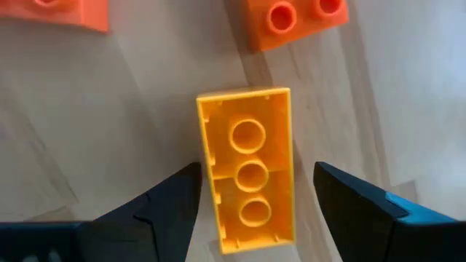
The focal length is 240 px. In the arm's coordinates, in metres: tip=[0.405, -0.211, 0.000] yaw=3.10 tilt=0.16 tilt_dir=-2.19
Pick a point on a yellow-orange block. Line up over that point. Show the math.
Yellow-orange block: pixel (247, 138)
Going straight down, the gripper lands at: (260, 171)
Gap right in the picture ≈ -0.009 m
Gap up in the picture ≈ 0.021 m
Picture right, in the arm's axes = (cos(yaw), sin(yaw)) = (cos(3.10), sin(3.10)) = (-0.999, 0.042)
Picture up, in the arm's axes = (-sin(yaw), cos(yaw)) = (-0.042, -0.999)
Move = gap right × picture right + gap up × picture up = -0.009 × (-0.999, 0.042) + 0.021 × (-0.042, -0.999) = (0.008, -0.021) m
Goal = tip + move = (0.405, -0.211) + (0.008, -0.021) = (0.413, -0.232) m
Distance to move = √(0.008² + (-0.021)²) = 0.022 m
Lined up already (within 0.02 m)? 0.022 ≥ 0.02, so no
